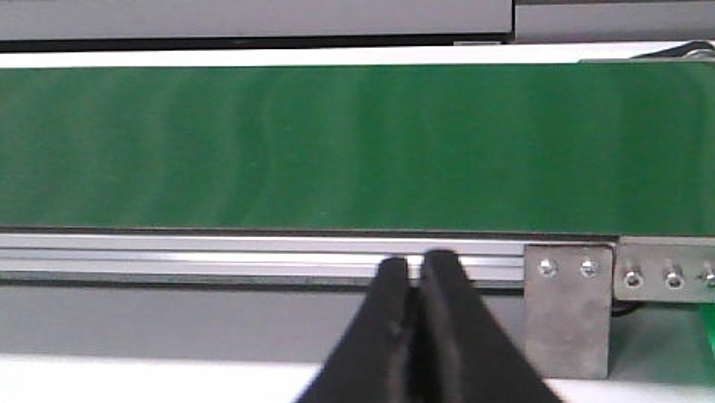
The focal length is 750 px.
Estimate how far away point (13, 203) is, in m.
0.330
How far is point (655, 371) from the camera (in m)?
0.315
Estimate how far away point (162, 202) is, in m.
0.324
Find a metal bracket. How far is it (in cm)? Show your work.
Position in the image: (565, 276)
Opposite edges: (526, 309), (609, 309)
Apparent size = 609 - 526 = 83 px
Actual size: about 3.2 cm
Distance = focal length * actual size / apparent size = 750 * 3.2 / 83 = 28.9 cm
